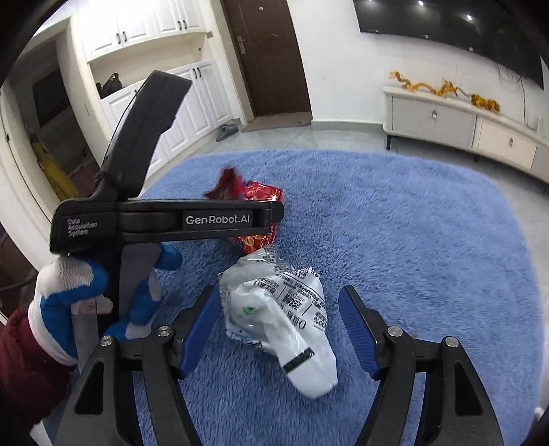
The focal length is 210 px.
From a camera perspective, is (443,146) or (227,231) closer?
(227,231)

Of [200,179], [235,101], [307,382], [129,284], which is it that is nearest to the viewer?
[307,382]

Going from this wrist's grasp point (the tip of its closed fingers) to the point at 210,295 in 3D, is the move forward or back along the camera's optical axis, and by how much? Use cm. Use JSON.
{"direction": "back", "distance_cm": 3.0}

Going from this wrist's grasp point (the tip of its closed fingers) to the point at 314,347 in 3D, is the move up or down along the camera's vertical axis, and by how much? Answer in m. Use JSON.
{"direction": "down", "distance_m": 0.020}

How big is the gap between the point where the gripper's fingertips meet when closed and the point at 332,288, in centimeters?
3.7

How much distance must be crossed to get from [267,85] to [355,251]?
8.299 feet

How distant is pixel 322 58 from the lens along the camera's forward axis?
1.135 metres

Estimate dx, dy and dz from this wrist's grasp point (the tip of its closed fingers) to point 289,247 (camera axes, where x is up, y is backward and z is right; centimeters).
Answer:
(2.5, -4.4, 0.7)

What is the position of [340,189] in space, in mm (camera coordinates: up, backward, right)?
(45, -210, 64)

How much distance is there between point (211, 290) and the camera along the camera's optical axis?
0.337 feet

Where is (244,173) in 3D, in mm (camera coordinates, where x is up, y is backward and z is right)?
(83, -280, -47)

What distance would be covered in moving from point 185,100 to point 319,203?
2.175m

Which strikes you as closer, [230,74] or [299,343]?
[299,343]

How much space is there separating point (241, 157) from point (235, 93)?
2318 millimetres

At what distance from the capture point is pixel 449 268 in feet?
0.398

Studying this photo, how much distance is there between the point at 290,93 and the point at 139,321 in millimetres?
2460

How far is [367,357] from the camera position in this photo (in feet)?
0.225

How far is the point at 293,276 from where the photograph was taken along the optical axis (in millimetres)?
119

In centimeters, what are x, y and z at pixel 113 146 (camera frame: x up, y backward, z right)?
(4.4, -7.5, -8.3)

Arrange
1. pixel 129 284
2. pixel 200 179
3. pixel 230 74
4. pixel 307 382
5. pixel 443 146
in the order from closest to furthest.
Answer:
pixel 307 382 < pixel 129 284 < pixel 200 179 < pixel 443 146 < pixel 230 74

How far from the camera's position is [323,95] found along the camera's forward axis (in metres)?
1.375

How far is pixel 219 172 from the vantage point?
302mm

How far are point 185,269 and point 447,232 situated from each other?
0.788 feet

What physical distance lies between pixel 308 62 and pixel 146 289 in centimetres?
174.5

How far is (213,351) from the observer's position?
0.123 meters

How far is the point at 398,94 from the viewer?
0.887 metres
